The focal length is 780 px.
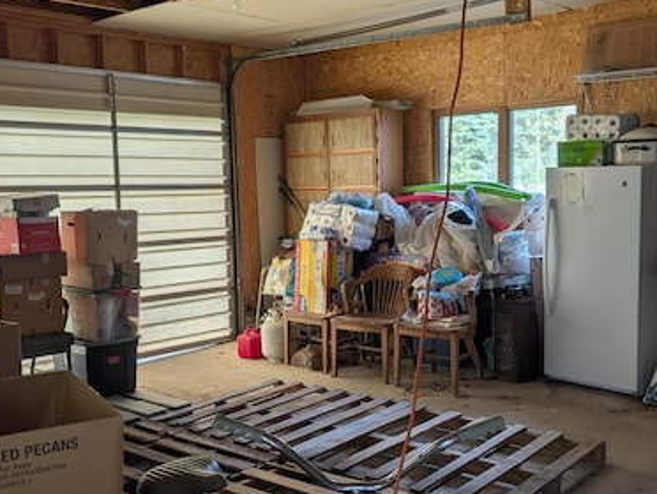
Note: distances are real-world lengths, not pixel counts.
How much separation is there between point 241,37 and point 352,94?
131 centimetres

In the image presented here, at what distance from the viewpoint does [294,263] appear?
687 cm

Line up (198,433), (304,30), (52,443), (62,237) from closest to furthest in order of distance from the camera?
(52,443), (198,433), (62,237), (304,30)

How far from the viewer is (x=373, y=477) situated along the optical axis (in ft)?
13.0

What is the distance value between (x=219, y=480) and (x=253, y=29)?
553 centimetres

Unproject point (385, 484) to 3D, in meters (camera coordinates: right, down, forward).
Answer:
(0.13, 0.56, 1.79)

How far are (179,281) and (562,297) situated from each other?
3.57 metres

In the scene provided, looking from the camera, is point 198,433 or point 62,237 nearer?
point 198,433

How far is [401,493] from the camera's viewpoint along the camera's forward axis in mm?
3627

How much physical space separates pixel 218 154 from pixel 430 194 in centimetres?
215

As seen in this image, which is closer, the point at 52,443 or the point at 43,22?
the point at 52,443

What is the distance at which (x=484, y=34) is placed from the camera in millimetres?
6945

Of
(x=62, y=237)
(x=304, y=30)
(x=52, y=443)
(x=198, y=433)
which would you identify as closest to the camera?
(x=52, y=443)

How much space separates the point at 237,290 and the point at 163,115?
6.07 ft

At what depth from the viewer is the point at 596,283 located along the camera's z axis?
17.8 ft

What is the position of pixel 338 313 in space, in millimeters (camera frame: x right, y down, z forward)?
(82, 550, 6403)

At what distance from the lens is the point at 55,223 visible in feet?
17.8

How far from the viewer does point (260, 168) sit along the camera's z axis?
793 centimetres

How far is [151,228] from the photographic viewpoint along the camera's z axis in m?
7.14

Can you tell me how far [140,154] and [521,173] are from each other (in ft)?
11.2

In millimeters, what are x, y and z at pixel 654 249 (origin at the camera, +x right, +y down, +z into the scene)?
(2250, 19, 5308)

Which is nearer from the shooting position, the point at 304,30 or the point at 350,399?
the point at 350,399

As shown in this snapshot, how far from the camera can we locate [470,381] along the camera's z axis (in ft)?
19.5
